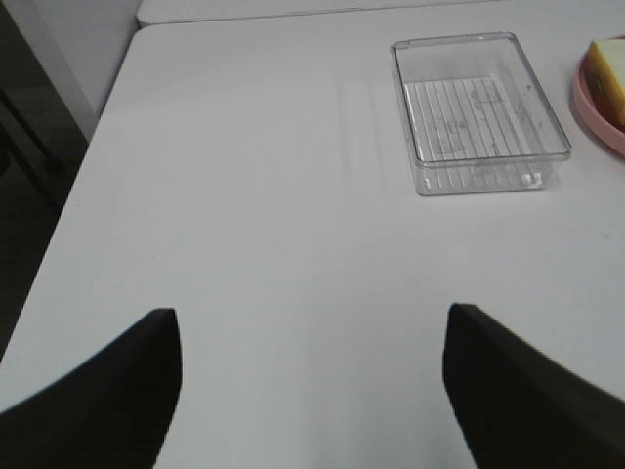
Operator: The point at (60, 33) from the point at (386, 405), distance? In centimeters, please.
Robot: It comes to 48.3 cm.
Operator: How far does the camera sit from the point at (89, 379)? In centimeters, please.
Robot: 8.4 cm or so.
Operator: How much distance separates the camera from the point at (386, 405)? In centimeters, please.
Robot: The depth is 34.3 cm.
Operator: I need to know: is the point at (225, 395) nearer the camera than the point at (145, 250) is? Yes or no?
Robot: yes
Operator: How far away from the viewer does the point at (516, 433) sit? In centimeters, please.
Robot: Roughly 8.6 cm from the viewpoint.
Operator: Does the point at (158, 339) sit beyond the 14 cm mark from the camera? Yes or no?
Robot: no
Operator: Where along the depth axis is the point at (60, 33), counting from the camera? In centimeters, please.
Robot: It's about 51.1 cm away.
Operator: how far is it the point at (145, 250) to the point at (158, 339)
In centimeters, please.
Robot: My estimate is 36.1 cm.
